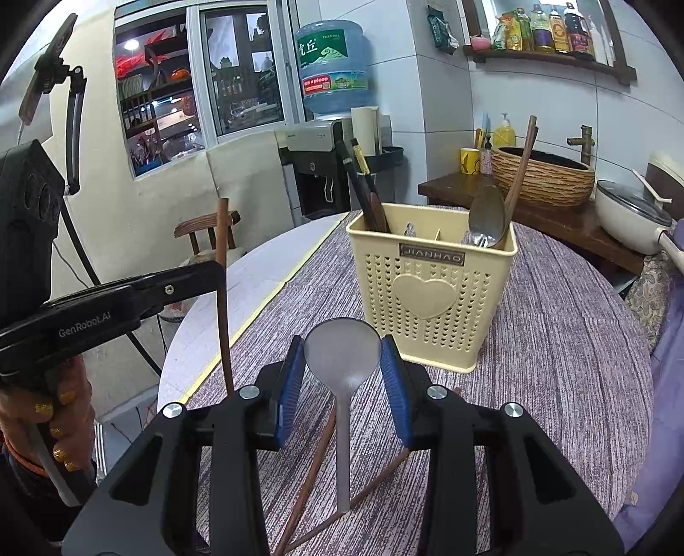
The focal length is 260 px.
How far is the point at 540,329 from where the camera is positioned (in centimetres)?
27.5

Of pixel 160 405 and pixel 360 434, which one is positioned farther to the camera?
pixel 160 405

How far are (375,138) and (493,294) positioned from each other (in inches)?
28.53

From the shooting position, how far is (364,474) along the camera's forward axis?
181mm

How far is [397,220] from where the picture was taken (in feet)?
0.868

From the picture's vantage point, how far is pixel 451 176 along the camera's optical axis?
0.914m

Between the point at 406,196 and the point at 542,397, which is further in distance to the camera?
the point at 406,196

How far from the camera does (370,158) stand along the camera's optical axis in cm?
79.1

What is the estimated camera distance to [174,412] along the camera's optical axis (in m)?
0.062

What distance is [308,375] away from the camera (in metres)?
0.283

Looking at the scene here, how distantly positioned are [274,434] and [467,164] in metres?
1.127

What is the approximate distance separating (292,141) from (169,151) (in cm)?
52.8

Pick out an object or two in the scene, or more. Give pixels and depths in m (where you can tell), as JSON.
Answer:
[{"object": "cream perforated utensil holder", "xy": [432, 287], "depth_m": 0.211}, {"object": "pan", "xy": [629, 218]}, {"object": "grey spoon", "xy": [342, 355], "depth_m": 0.116}]

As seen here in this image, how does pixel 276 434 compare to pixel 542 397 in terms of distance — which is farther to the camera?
pixel 542 397

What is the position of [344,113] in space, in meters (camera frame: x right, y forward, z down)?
(0.006, 0.826, -0.592)

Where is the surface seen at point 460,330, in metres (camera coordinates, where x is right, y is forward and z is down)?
(0.111, 0.227, 0.052)

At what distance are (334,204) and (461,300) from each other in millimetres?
820

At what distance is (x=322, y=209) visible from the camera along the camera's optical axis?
1081 mm
